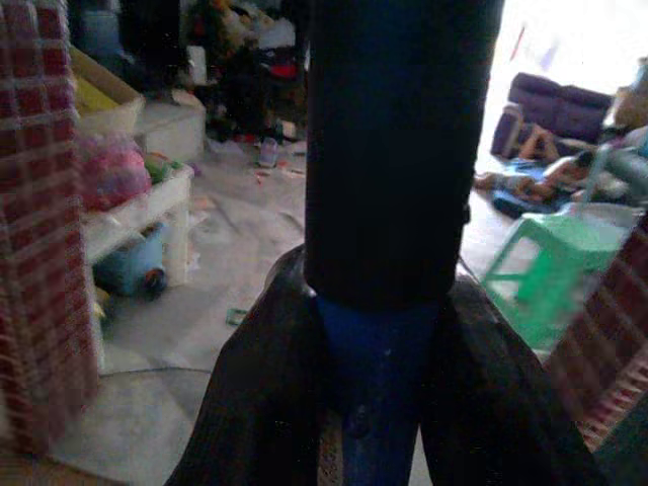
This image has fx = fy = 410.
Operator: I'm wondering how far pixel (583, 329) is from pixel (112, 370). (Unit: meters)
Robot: 1.052 metres
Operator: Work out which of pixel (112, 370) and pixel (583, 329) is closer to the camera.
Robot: pixel (583, 329)
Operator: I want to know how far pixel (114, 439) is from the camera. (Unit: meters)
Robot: 0.908 metres
